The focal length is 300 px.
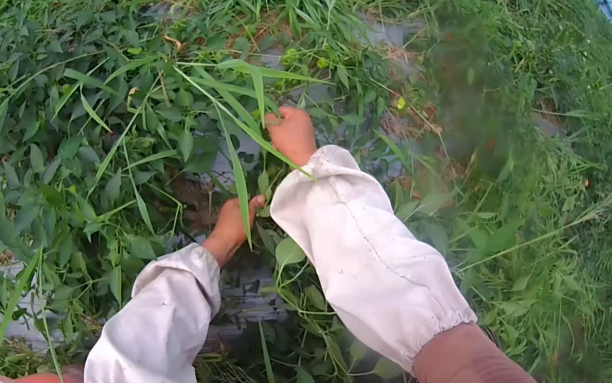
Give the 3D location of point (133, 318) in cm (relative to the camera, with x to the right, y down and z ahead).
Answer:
(-18.7, 13.5, 25.8)

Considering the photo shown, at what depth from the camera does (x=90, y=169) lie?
0.34 meters

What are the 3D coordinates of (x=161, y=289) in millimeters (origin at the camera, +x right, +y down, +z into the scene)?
(-168, 112, 300)

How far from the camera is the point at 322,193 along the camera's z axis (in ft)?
1.25

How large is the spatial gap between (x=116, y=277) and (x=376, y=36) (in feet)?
2.94

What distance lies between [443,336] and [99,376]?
0.33m

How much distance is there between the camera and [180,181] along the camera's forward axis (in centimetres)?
57.8

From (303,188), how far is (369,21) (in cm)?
69.1

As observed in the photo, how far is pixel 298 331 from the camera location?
1.670 feet

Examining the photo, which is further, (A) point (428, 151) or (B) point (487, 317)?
(A) point (428, 151)

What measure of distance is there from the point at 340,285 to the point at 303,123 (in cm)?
24.7

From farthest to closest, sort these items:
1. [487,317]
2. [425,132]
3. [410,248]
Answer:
[425,132], [487,317], [410,248]

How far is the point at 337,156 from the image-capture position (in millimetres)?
411

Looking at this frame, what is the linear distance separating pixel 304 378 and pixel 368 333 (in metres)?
0.14

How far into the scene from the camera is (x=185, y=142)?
0.38 metres

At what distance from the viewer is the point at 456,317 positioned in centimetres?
23.1

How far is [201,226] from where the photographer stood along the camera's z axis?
55.6 cm

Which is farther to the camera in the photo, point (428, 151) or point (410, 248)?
point (428, 151)

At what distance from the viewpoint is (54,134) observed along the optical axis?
0.38m

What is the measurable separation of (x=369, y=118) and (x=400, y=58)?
12.72 inches

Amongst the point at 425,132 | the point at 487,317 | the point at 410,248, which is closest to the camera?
the point at 410,248

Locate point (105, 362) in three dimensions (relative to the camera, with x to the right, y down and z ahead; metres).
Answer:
(-0.198, 0.165, 0.204)

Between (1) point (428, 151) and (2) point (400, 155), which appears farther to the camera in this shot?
(1) point (428, 151)
